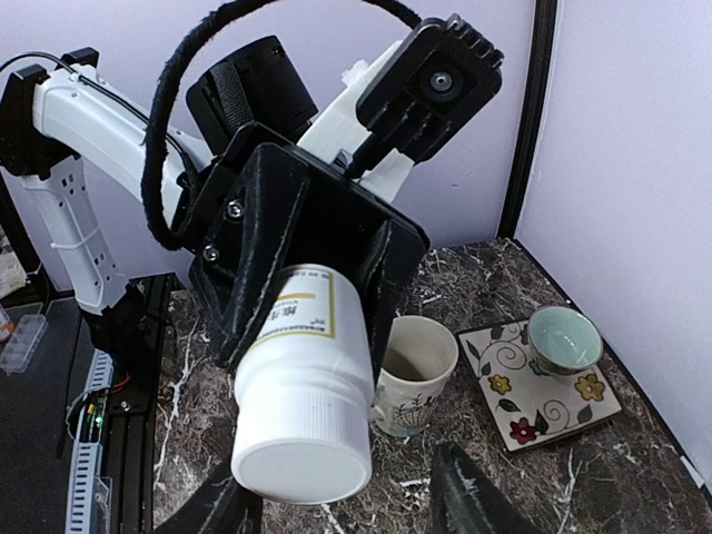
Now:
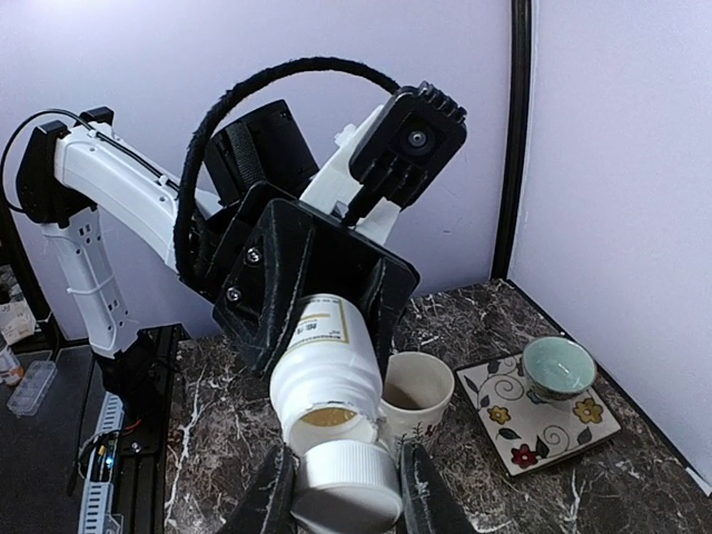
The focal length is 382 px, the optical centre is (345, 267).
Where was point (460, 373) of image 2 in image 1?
[462, 336]
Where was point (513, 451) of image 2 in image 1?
[512, 424]
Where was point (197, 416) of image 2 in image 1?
[188, 373]
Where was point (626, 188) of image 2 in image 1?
[649, 160]
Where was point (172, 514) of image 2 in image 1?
[162, 477]
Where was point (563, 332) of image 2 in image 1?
[569, 300]
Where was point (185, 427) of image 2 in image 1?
[175, 384]
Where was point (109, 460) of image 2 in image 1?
[98, 418]
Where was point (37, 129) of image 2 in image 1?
[13, 75]
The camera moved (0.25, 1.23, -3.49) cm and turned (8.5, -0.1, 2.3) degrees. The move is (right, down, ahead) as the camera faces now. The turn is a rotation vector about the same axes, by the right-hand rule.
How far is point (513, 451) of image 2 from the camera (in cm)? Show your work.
In image 1: (512, 424)
Lens distortion: too large to triangulate
Depth: about 43.4 cm
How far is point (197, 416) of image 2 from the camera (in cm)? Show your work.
In image 1: (188, 373)
Lens distortion: too large to triangulate
Depth: about 52.0 cm
